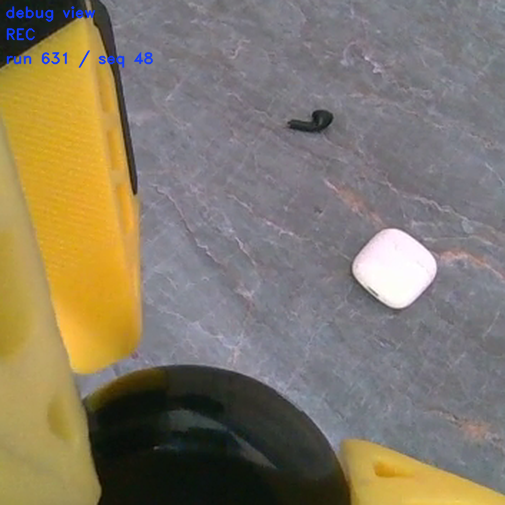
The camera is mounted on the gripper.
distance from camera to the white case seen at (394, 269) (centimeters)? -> 34.9
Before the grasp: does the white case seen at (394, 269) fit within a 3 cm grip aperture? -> no
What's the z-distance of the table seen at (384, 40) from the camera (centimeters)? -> 44.9
